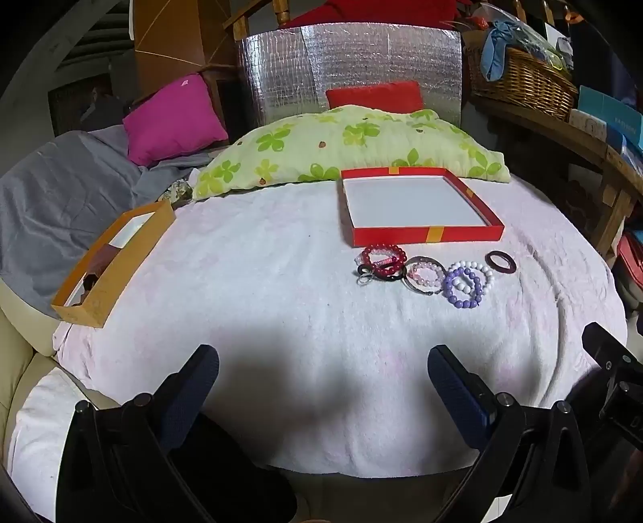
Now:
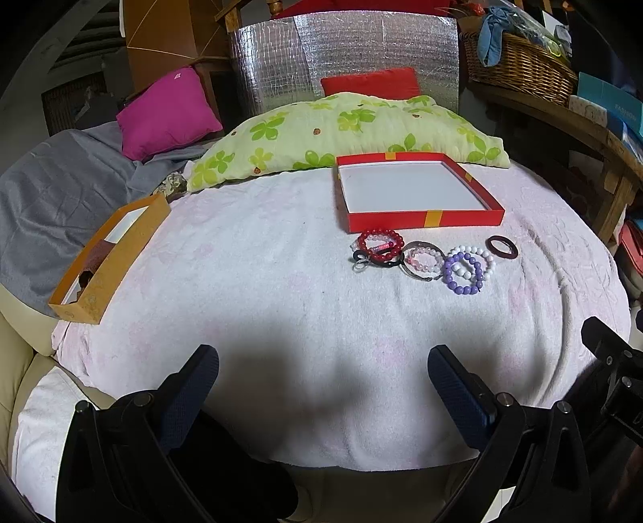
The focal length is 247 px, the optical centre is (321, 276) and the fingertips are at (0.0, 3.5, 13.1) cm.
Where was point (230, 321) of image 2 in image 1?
[236, 330]
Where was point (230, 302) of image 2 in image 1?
[236, 312]
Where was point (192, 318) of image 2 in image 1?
[198, 327]
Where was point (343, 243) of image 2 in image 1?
[348, 257]
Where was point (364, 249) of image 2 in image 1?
[368, 264]
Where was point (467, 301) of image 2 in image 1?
[466, 314]
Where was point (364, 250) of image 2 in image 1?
[368, 264]
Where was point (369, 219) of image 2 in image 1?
[373, 233]
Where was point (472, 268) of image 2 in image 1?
[471, 283]
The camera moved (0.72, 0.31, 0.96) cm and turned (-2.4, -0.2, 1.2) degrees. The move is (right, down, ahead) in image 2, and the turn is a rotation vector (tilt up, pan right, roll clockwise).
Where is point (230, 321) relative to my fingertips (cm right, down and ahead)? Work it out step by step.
Same point in image 1: (236, 330)
Lens distortion: small
With the camera's turn undone = (236, 330) rotated by (2.4, 0.2, -1.2) degrees = (239, 321)
Disparity in x = 239 - 230 = 9 px, too small to triangulate
Depth ~ 27.2 cm
Right of the camera ~ -10.6 cm
Down from the camera ~ 5.3 cm
From the fingertips = (right, down, depth) - fingertips = (-10.6, 5.3, 27.2) - (0.0, 3.5, 13.1) = (-10.6, 1.8, 14.1) cm
Between the fingers? no
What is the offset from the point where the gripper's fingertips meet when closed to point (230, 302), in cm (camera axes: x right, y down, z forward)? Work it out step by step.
Same point in image 1: (236, 312)
Lens distortion: small
With the camera's turn undone = (236, 312) rotated by (2.4, 0.2, -1.2) degrees = (238, 303)
Disparity in x = 238 - 230 = 8 px, too small to triangulate
Depth ~ 29.1 cm
Right of the camera ~ -11.2 cm
Down from the camera ~ 3.2 cm
From the fingertips = (right, down, depth) - fingertips = (-11.2, 3.2, 29.1) - (0.0, 3.5, 13.1) = (-11.2, -0.3, 16.0) cm
Between the fingers? no
